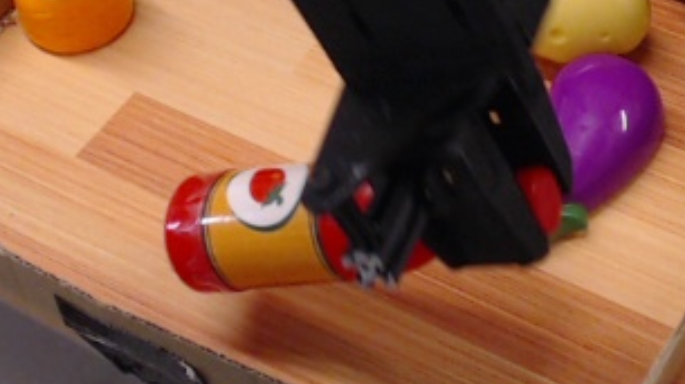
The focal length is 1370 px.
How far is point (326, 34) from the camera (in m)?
0.298
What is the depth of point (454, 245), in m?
0.336
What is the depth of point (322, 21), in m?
0.295
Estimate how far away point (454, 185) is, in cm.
30.4
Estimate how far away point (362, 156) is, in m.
0.286
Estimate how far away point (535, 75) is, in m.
0.336
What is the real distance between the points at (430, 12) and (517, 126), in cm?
6.5
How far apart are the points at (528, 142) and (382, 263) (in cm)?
6.6
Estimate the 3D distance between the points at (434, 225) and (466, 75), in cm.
5.6
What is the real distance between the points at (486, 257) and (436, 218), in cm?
1.6
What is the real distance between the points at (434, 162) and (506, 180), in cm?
2.4
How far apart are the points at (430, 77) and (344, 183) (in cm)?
3.1
